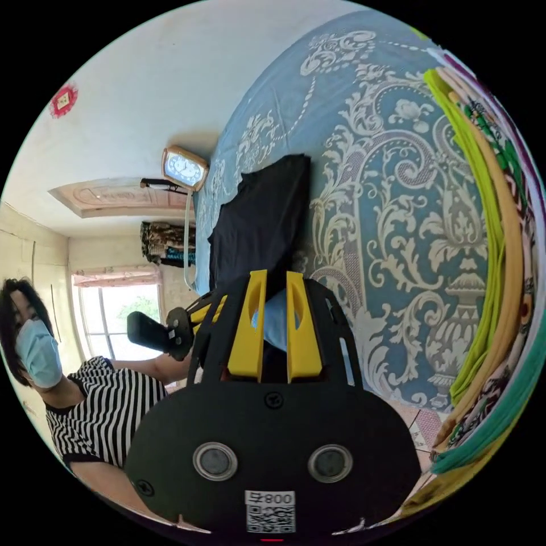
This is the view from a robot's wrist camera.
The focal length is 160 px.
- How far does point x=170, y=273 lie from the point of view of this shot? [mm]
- 3441mm
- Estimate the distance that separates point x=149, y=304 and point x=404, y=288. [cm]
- 472.9cm
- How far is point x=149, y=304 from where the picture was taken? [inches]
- 132.0in
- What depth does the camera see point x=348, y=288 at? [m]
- 0.227m
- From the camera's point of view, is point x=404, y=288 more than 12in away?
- No
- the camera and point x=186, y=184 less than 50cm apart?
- No
